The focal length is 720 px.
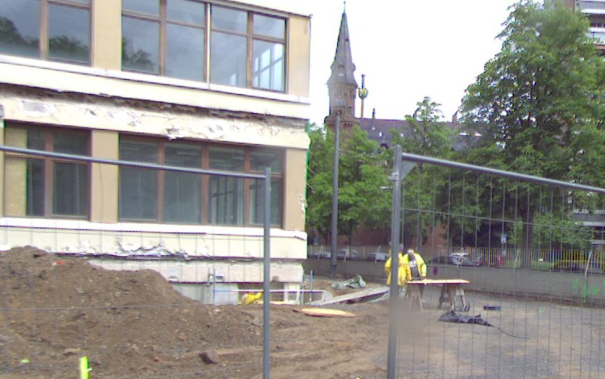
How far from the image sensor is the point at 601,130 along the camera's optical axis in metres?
28.3

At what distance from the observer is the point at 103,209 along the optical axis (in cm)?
2194

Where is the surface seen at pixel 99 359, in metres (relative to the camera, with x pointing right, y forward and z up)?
(-2.35, 8.72, -1.94)

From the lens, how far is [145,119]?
22.5 m

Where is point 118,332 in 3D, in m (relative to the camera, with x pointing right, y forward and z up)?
(-2.66, 10.88, -2.02)

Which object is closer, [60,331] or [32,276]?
[60,331]

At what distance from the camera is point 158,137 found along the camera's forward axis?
22.9 m

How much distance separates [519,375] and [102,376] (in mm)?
5092

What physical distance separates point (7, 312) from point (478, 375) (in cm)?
673

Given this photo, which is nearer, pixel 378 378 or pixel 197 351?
pixel 378 378

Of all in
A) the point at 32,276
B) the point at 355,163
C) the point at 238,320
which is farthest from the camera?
the point at 355,163

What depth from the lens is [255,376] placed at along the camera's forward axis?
28.0ft

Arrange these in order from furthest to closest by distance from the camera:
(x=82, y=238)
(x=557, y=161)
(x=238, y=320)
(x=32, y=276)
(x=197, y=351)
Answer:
(x=557, y=161) > (x=82, y=238) > (x=238, y=320) > (x=32, y=276) > (x=197, y=351)

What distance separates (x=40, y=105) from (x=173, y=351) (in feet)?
42.0

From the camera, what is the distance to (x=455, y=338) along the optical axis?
12842mm

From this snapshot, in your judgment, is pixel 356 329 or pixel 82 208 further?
pixel 82 208

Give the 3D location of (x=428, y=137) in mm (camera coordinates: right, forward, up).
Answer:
(7340, 41515, 2901)

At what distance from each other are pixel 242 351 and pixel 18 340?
2797mm

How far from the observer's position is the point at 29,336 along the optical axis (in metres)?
10.4

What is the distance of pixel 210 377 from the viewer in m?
8.42

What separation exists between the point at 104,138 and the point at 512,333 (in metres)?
13.5

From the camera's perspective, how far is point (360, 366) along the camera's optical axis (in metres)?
9.85

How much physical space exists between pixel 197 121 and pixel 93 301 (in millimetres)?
12060
